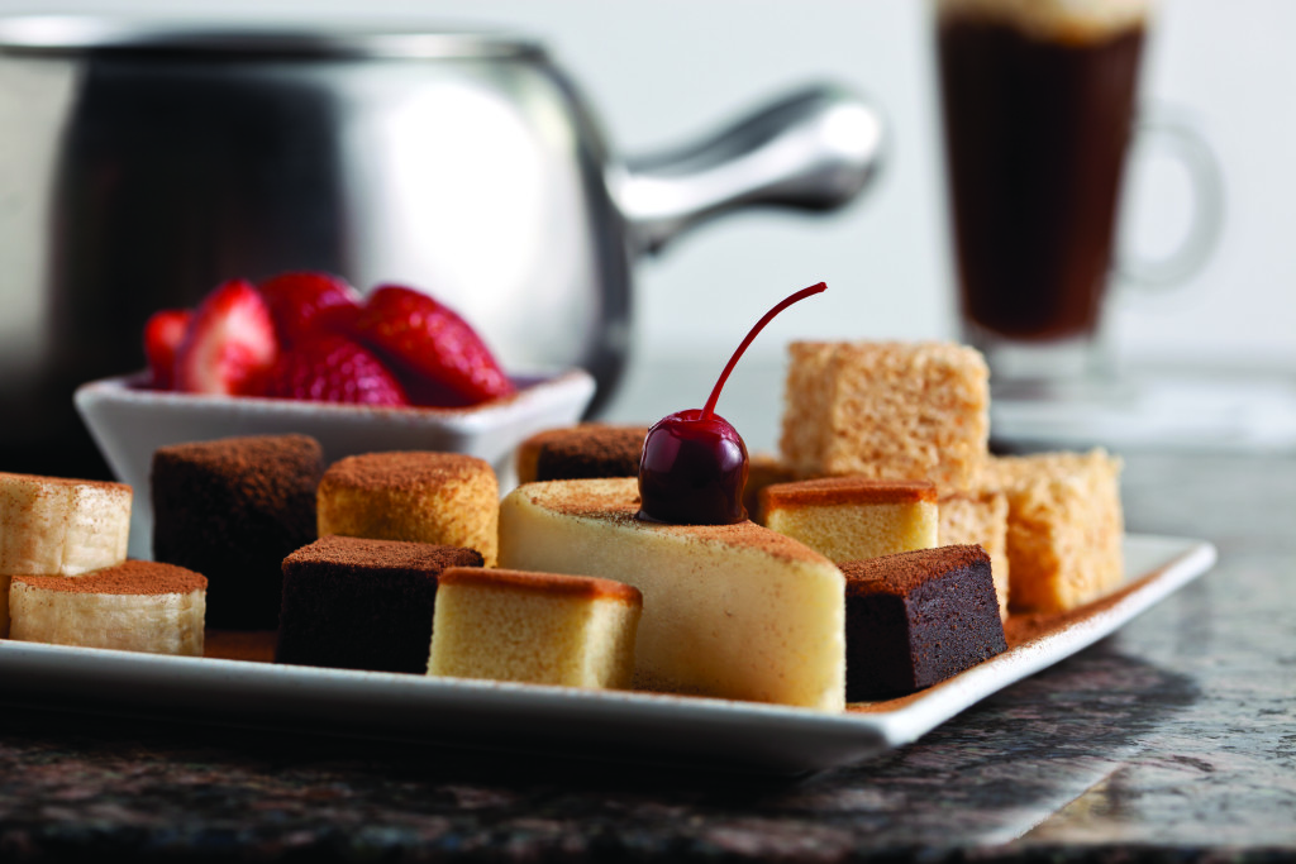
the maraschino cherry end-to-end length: 5 cm
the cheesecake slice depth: 46 cm
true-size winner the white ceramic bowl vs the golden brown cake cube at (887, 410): the white ceramic bowl
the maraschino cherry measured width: 2 cm
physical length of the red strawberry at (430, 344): 4 cm
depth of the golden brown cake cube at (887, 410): 55 cm
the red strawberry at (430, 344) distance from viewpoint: 59 cm
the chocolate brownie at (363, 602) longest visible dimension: 4 cm
